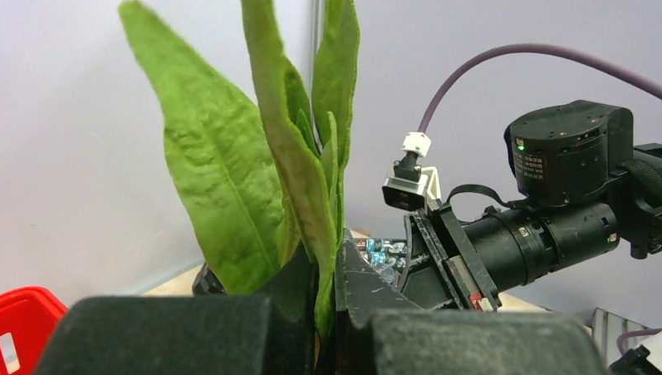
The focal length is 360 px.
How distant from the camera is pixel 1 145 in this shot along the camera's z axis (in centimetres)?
47.9

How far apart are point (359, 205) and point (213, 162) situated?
86.2 centimetres

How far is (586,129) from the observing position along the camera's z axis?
8.95 inches

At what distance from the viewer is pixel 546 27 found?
2.054ft

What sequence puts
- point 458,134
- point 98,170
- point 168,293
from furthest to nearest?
point 458,134 > point 168,293 > point 98,170

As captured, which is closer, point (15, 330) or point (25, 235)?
point (15, 330)

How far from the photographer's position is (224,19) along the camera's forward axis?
70.6 centimetres

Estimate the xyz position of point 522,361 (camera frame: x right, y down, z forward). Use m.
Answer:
(0.016, 0.015, 0.030)

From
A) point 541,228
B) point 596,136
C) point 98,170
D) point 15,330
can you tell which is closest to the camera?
point 596,136

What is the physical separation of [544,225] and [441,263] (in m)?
0.08

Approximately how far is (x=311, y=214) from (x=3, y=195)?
0.60 meters

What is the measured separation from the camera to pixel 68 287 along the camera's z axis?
596mm

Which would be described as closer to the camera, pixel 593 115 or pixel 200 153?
pixel 200 153

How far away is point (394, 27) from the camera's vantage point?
0.79m

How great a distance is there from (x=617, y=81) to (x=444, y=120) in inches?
11.79

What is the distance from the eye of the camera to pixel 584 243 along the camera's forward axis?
0.26 m

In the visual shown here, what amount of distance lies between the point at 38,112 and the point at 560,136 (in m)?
0.63

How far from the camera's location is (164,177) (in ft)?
2.25

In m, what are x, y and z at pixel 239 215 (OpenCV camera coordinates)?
(-0.038, 0.012, 0.148)

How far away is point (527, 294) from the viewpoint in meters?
0.79

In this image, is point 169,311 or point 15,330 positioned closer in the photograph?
point 169,311

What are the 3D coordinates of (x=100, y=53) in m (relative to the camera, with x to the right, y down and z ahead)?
(-0.354, -0.205, 0.545)

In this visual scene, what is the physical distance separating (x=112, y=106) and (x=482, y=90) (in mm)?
677
